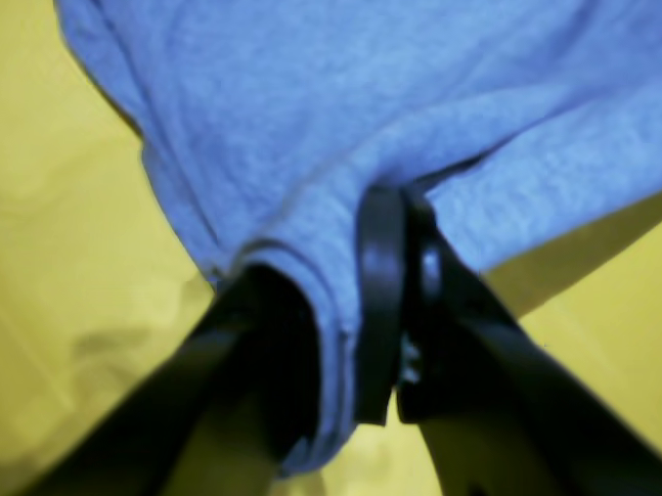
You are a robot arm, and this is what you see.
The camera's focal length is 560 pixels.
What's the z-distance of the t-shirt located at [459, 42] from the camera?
33.1 centimetres
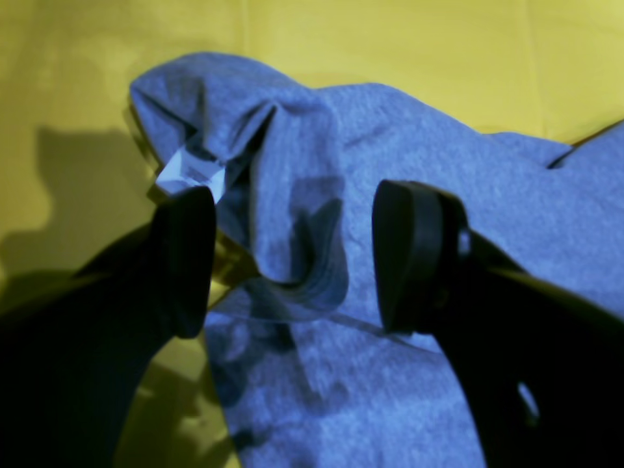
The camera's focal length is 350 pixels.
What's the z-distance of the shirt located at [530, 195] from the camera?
22.1 centimetres
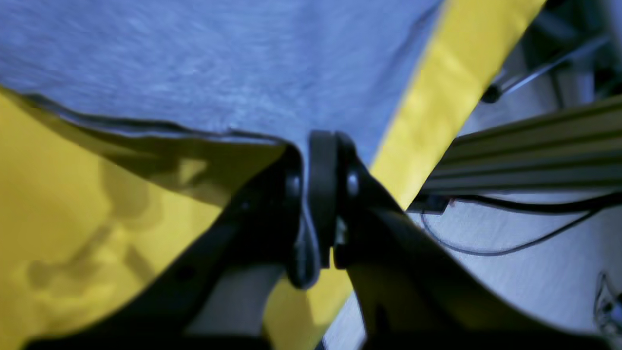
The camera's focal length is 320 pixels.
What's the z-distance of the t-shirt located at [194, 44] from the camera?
20.9 centimetres
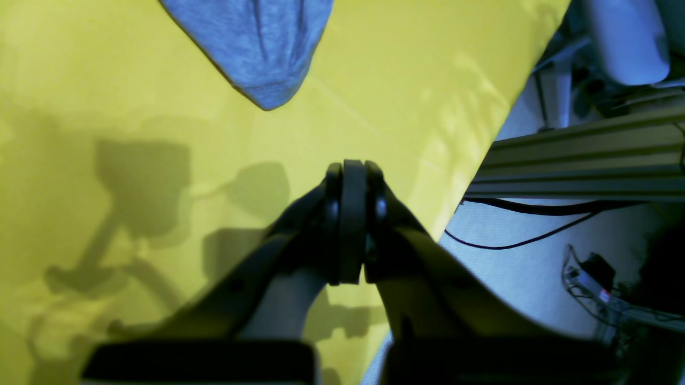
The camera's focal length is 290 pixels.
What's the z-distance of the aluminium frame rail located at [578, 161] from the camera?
29.0 centimetres
